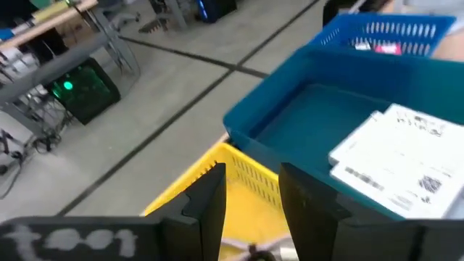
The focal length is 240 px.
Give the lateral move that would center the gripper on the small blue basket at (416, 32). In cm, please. Right: 24.4 cm.
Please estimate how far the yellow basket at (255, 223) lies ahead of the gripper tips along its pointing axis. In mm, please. Roughly 100 mm.
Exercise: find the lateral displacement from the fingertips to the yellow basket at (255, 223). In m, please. Right: 0.012 m.
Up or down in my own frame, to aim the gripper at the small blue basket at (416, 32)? Up.
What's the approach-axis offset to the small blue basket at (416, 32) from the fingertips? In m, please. Roughly 0.257 m.
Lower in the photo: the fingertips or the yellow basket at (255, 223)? The yellow basket at (255, 223).
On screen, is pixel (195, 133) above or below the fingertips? Above.
